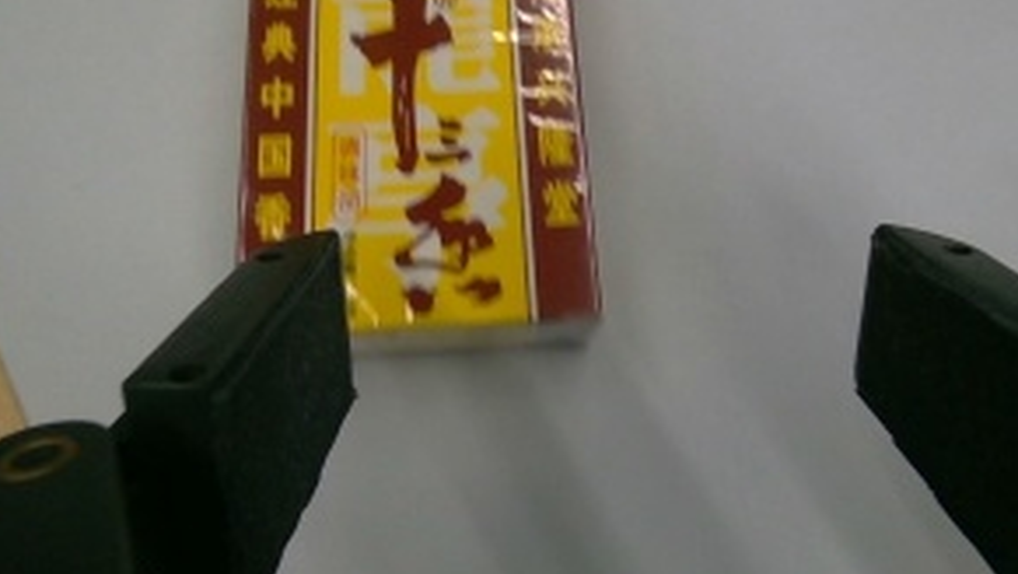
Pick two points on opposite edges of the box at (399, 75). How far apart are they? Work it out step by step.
Actual size ≈ 5.8 cm
Edge pixels: (246, 75), (575, 75)
Size in the image = 575 − 246 = 329 px
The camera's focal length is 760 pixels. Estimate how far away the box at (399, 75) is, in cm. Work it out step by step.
Depth = focal length × actual size / size in the image = 760 × 5.8 / 329 = 13.4 cm
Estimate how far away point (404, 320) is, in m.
0.124
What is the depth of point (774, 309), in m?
0.150
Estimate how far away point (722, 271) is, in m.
0.151
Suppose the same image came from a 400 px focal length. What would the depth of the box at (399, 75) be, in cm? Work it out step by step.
Depth = focal length × actual size / size in the image = 400 × 5.8 / 329 = 7.1 cm
